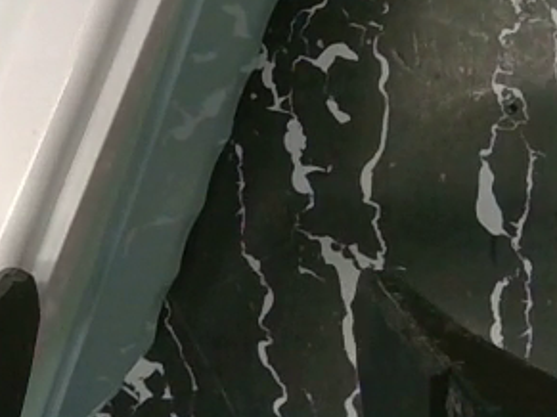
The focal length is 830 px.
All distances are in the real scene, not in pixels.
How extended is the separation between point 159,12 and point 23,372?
2.67 inches

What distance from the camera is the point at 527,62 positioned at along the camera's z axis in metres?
0.29

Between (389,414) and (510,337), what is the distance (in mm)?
201

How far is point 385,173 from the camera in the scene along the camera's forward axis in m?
0.31

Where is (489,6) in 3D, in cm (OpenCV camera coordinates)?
(7.3, -7.1, 29.4)

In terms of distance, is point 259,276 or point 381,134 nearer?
point 381,134

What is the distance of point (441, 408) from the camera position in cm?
9.0

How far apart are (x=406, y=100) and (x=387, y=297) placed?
0.19 metres

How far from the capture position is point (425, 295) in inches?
12.38

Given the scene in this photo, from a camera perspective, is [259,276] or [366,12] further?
[259,276]

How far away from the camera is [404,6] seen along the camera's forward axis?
0.30 meters

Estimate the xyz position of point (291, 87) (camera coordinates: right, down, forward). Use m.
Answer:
(0.005, -0.047, 0.318)

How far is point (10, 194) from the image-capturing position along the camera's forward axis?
5.82 inches

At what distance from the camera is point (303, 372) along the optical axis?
332 millimetres

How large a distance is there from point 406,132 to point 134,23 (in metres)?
0.18

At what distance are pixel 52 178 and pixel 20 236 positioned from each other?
0.039 ft

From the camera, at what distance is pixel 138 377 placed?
353mm

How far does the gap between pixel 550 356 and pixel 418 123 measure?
9.6cm

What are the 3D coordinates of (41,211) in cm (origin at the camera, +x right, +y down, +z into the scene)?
(-4.3, 0.0, 14.8)

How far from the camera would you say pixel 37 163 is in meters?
0.15
